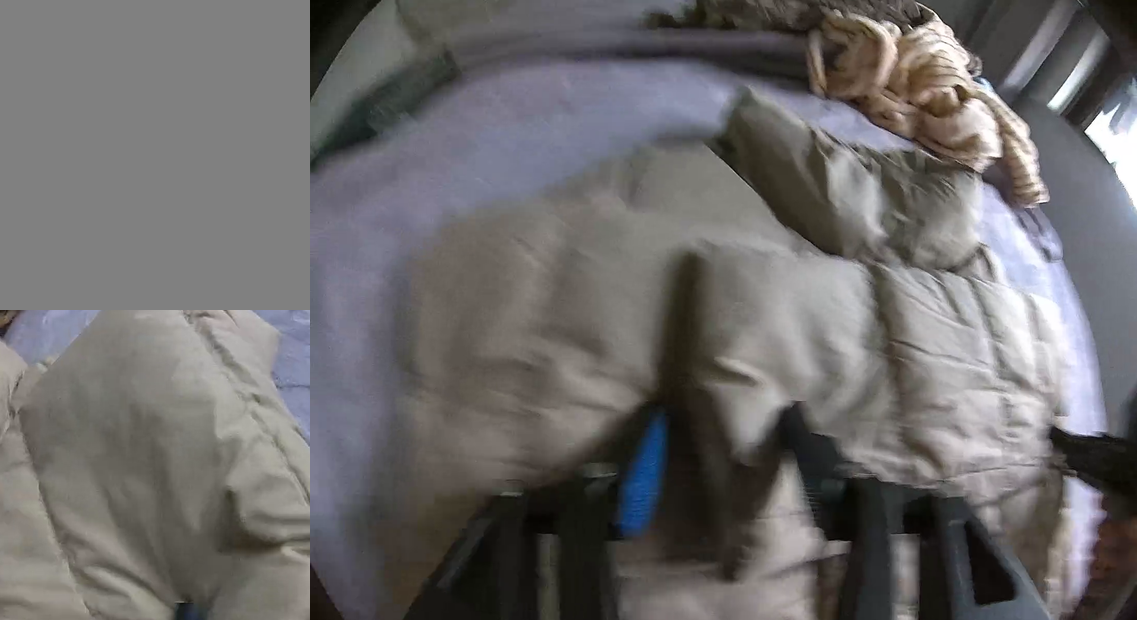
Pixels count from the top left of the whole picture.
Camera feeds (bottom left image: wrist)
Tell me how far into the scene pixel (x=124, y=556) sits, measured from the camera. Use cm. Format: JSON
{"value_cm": 11.8}
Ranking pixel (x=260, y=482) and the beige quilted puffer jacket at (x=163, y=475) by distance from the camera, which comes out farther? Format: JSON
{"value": "beige quilted puffer jacket at (x=163, y=475)"}
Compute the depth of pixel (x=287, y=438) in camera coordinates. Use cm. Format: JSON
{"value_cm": 10.0}
